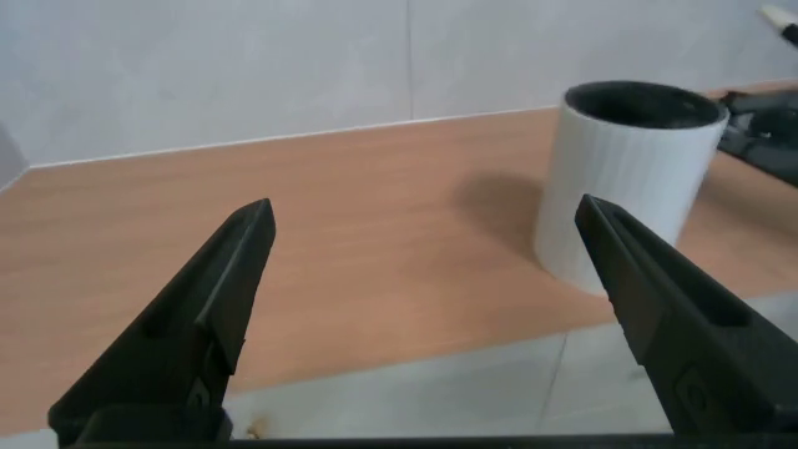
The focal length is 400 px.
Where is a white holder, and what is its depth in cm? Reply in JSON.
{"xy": [624, 187], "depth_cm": 38.1}
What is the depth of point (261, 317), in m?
0.45
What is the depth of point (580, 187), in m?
0.41
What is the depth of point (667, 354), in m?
0.09
